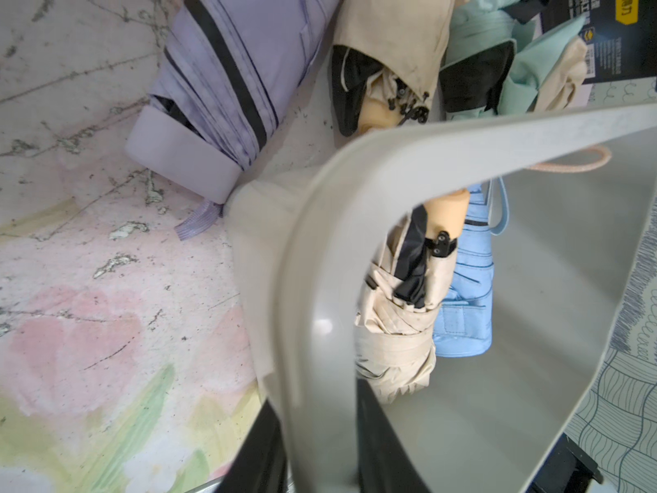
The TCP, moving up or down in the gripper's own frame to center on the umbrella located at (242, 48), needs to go 0.10 meters up.
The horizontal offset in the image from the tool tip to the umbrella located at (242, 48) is 0.04 meters to the left.
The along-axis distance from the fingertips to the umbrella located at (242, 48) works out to 0.09 meters.
